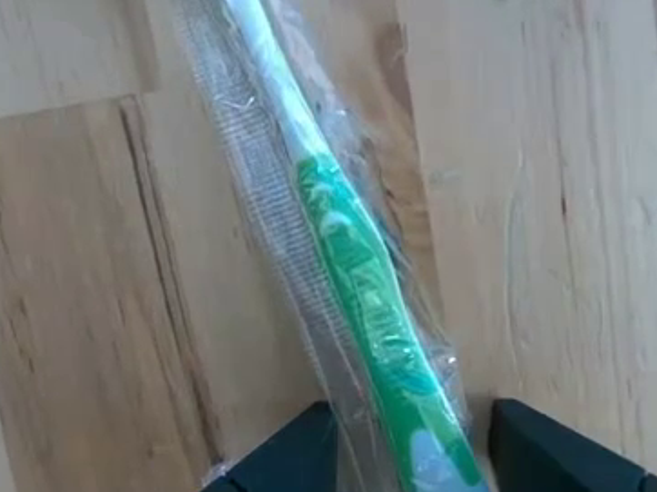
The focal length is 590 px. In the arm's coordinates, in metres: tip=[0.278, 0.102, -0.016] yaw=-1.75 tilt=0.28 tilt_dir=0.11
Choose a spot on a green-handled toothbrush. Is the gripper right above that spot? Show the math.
Green-handled toothbrush: at (367, 331)
Where the gripper would land: (426, 418)
Offset right in the image ≈ -0.009 m
Offset up in the image ≈ 0.018 m
Image right, in the arm's axes = (cos(yaw), sin(yaw)) = (cos(-1.75), sin(-1.75)) = (-0.178, -0.984)
Image up, in the arm's axes = (-sin(yaw), cos(yaw)) = (0.984, -0.178)
Move = offset right × image right + offset up × image up = -0.009 × (-0.178, -0.984) + 0.018 × (0.984, -0.178) = (0.019, 0.006) m
New position = tip + move = (0.278, 0.102) + (0.019, 0.006) = (0.297, 0.108) m
Length of the move = √(0.019² + 0.006²) = 0.01992 m
Lined up (within 0.02 m)? 0.01992 < 0.02, so yes
